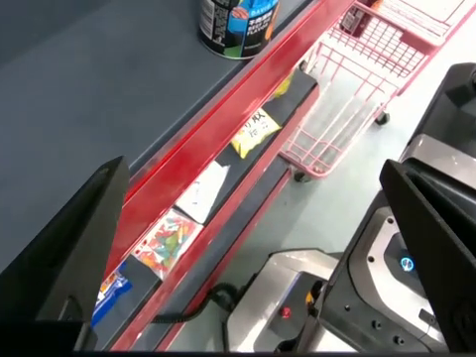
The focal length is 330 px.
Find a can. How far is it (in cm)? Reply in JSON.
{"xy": [236, 20], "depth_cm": 25.5}
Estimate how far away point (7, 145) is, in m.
0.224
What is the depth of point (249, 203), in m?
1.135
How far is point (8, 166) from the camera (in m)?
0.217
